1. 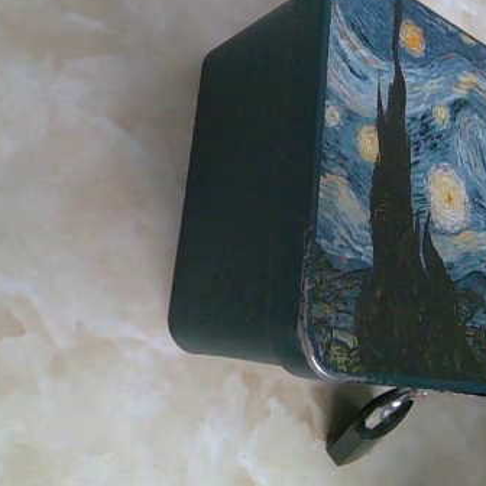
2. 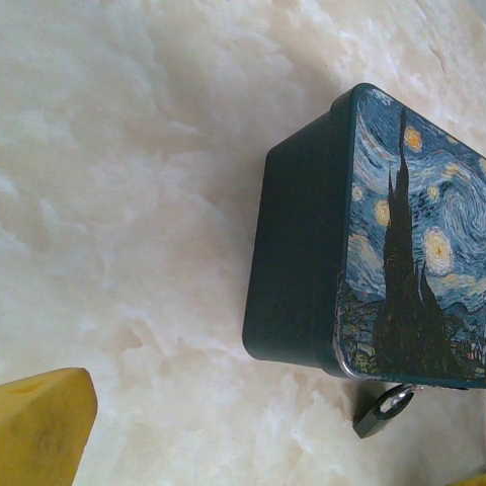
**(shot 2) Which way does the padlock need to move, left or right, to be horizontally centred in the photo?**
left

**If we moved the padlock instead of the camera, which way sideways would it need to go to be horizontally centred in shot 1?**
left

